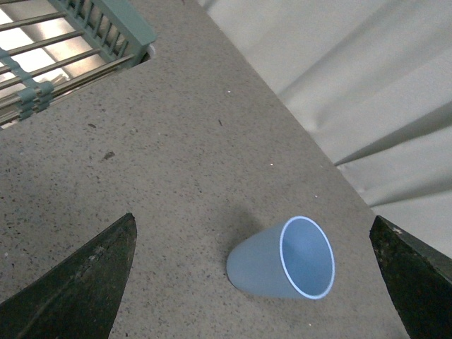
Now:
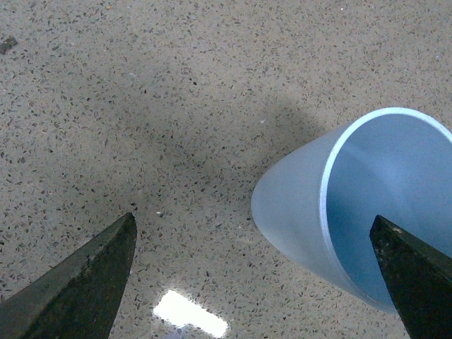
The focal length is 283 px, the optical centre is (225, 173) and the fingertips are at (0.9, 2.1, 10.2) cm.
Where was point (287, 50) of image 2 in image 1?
[246, 181]
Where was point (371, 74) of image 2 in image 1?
[285, 200]
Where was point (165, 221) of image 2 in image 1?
[180, 269]
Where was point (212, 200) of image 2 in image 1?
[205, 260]
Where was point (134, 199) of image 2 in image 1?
[164, 253]
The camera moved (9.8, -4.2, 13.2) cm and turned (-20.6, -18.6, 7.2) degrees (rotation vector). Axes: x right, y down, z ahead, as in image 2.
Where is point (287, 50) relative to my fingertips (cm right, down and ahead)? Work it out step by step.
In image 1: (246, 181)
Lens distortion: small
With the camera's turn undone = (246, 181) rotated by (20.6, 18.6, -7.2) degrees = (343, 61)
Disparity in x = 343 − 287 = 56 px
Pixels from centre = 343 − 225 = 118 px
Depth = (focal length × move right − pixels from centre × move ahead) / disparity = (283 × 9.8 − 118 × 13.2) / 56 = (2773.4 − 1557.6) / 56 = 1215.8 / 56 = 21.7 cm
Right of the camera = (x − centre x) × depth / focal length = (287 − 225) × 21.7 / 283 = 4.8 cm
Down from the camera = (y − centre y) × depth / focal length = (50 − 173) × 21.7 / 283 = -9.4 cm
Offset = (right, down, depth) − fingertips = (4.8, -9.4, 21.7) − (0.9, 2.1, 10.2) = (3.9, -11.5, 11.5) cm
Between the fingers? no
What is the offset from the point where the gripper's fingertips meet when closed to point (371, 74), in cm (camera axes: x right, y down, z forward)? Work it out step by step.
In image 1: (285, 200)
Lens distortion: small
With the camera's turn undone = (285, 200) rotated by (20.6, 18.6, -7.2) degrees = (394, 76)
Disparity in x = 394 − 371 = 23 px
Pixels from centre = 394 − 225 = 169 px
Depth = (focal length × move right − pixels from centre × move ahead) / disparity = (283 × 9.8 − 169 × 13.2) / 23 = (2773.4 − 2230.8) / 23 = 542.6 / 23 = 23.6 cm
Right of the camera = (x − centre x) × depth / focal length = (371 − 225) × 23.6 / 283 = 12.2 cm
Down from the camera = (y − centre y) × depth / focal length = (74 − 173) × 23.6 / 283 = -8.3 cm
Offset = (right, down, depth) − fingertips = (12.2, -8.3, 23.6) − (0.9, 2.1, 10.2) = (11.3, -10.4, 13.4) cm
Between the fingers? no
